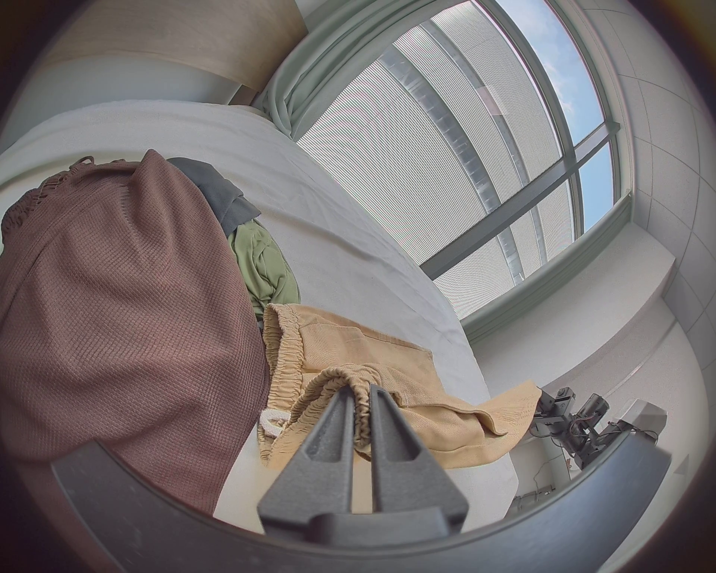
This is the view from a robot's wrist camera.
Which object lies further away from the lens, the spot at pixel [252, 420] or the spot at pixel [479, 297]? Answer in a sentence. It's the spot at pixel [479, 297].
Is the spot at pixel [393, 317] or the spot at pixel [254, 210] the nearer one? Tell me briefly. the spot at pixel [254, 210]
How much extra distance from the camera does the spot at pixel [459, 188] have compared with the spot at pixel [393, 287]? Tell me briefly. by 52.0 cm
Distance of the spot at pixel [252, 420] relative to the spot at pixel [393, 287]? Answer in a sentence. My estimate is 55.0 cm.
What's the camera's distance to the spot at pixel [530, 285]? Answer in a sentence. The spot at pixel [530, 285] sits about 143.8 cm away.
